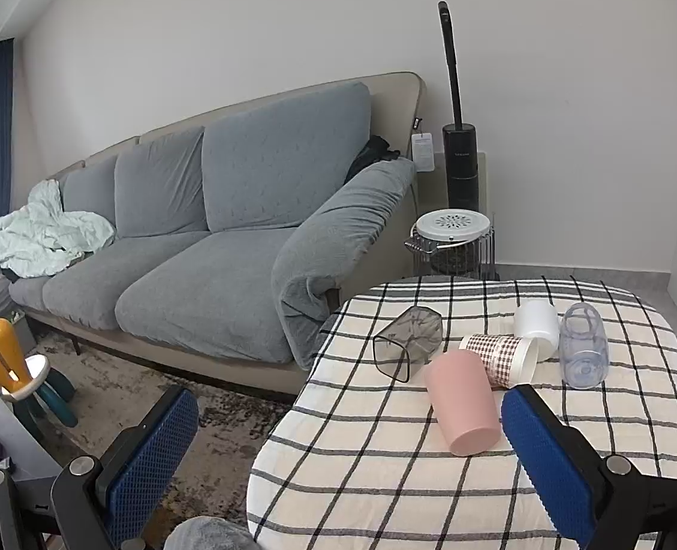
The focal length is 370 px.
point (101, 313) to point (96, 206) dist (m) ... 1.074
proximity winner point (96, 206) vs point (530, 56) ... point (530, 56)
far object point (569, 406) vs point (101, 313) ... point (101, 313)
